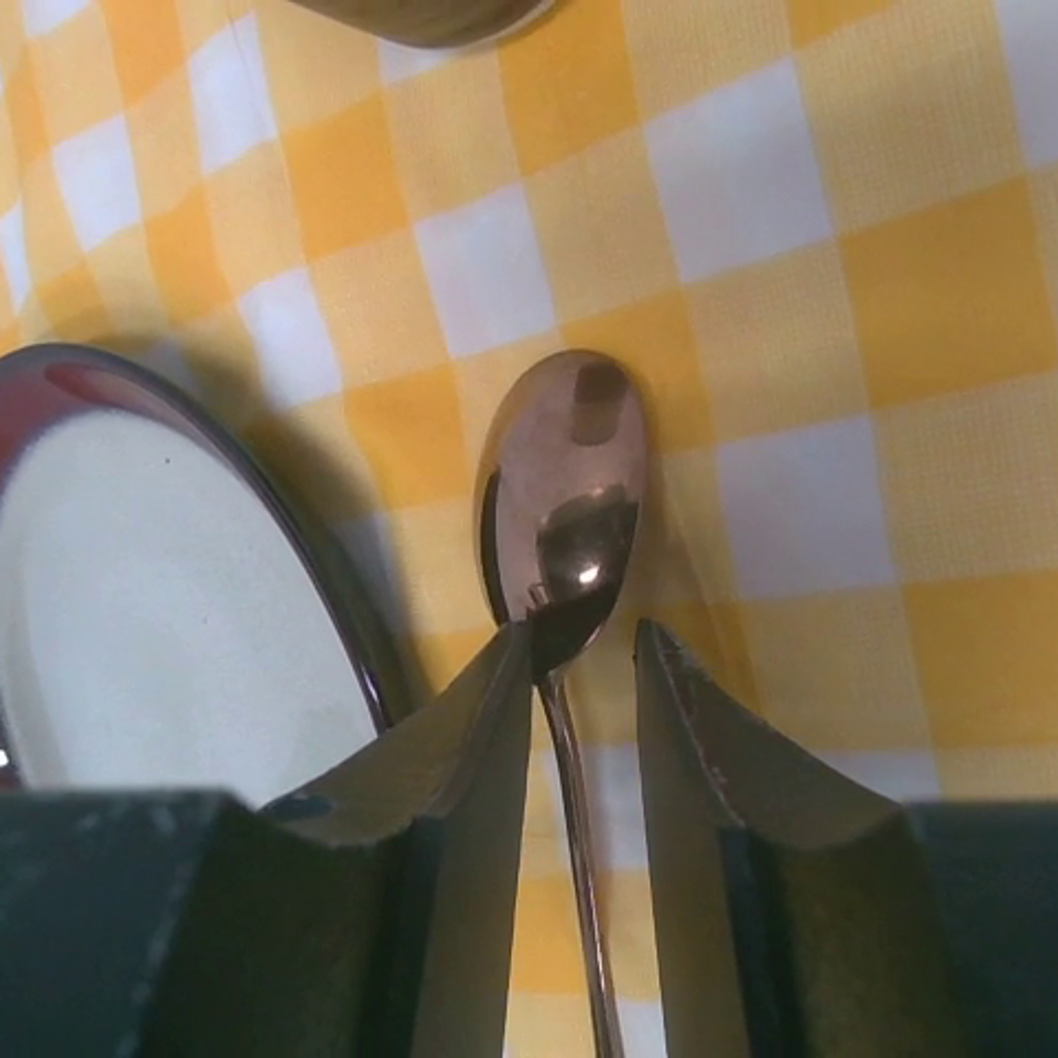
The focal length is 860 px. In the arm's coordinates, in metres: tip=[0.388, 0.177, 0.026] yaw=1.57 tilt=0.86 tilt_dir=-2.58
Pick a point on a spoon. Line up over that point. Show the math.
Spoon: pixel (560, 486)
Going straight down, the gripper lands at: (583, 642)
Gap right in the picture ≈ -0.002 m
Gap up in the picture ≈ 0.027 m
Picture right, in the arm's axes = (cos(yaw), sin(yaw)) = (cos(1.57), sin(1.57)) = (0.001, 1.000)
Picture up, in the arm's axes = (-sin(yaw), cos(yaw)) = (-1.000, 0.001)
Move = gap right × picture right + gap up × picture up = -0.002 × (0.001, 1.000) + 0.027 × (-1.000, 0.001) = (-0.027, -0.002) m
Target = tip + move = (0.388, 0.177) + (-0.027, -0.002) = (0.361, 0.175) m
Length of the move = √((-0.027)² + (-0.002)²) = 0.027 m
Lined up before moving (within 0.02 m)? 0.027 ≥ 0.02, so no
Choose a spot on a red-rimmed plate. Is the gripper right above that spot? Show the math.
Red-rimmed plate: pixel (139, 622)
Going straight down, the gripper lands at: (583, 642)
Gap right in the picture ≈ -0.135 m
Gap up in the picture ≈ -0.017 m (measured parallel to the ground, though from here the point appears above the landing spot)
Picture right, in the arm's axes = (cos(yaw), sin(yaw)) = (cos(1.57), sin(1.57)) = (0.001, 1.000)
Picture up, in the arm's axes = (-sin(yaw), cos(yaw)) = (-1.000, 0.001)
Move = gap right × picture right + gap up × picture up = -0.135 × (0.001, 1.000) + (-0.017) × (-1.000, 0.001) = (0.017, -0.135) m
Target = tip + move = (0.388, 0.177) + (0.017, -0.135) = (0.405, 0.042) m
Length of the move = √(0.017² + (-0.135)²) = 0.136 m
Lined up (within 0.02 m)? 0.136 ≥ 0.02, so no
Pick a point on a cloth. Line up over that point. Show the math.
Cloth: pixel (933, 265)
Going straight down, the gripper lands at: (583, 642)
Gap right in the picture ≈ 0.052 m
Gap up in the picture ≈ 0.060 m
Picture right, in the arm's axes = (cos(yaw), sin(yaw)) = (cos(1.57), sin(1.57)) = (0.001, 1.000)
Picture up, in the arm's axes = (-sin(yaw), cos(yaw)) = (-1.000, 0.001)
Move = gap right × picture right + gap up × picture up = 0.052 × (0.001, 1.000) + 0.060 × (-1.000, 0.001) = (-0.060, 0.052) m
Target = tip + move = (0.388, 0.177) + (-0.060, 0.052) = (0.328, 0.229) m
Length of the move = √((-0.060)² + 0.052²) = 0.079 m
Lined up before moving (within 0.02 m)? 0.079 ≥ 0.02, so no
